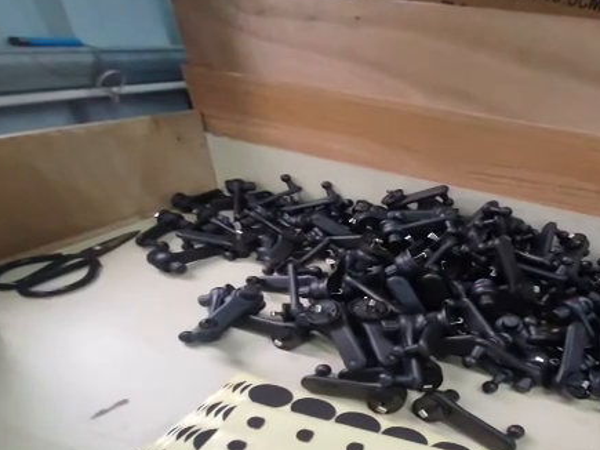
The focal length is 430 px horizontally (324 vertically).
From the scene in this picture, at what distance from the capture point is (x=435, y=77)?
0.583m

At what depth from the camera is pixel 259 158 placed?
2.592ft

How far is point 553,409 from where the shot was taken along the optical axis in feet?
1.021

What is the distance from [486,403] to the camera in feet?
1.074

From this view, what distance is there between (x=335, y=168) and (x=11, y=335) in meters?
0.480

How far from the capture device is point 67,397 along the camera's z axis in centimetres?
40.0

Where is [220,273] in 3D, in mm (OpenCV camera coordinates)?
(-97, 88, 607)

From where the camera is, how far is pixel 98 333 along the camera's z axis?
487mm

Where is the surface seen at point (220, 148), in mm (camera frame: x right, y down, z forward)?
(-109, -144, 826)

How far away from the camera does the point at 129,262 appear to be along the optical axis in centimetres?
62.3

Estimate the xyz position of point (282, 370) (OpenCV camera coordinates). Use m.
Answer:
(-0.021, 0.181, 0.401)

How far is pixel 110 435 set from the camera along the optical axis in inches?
13.76

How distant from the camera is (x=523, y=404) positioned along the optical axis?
321 mm
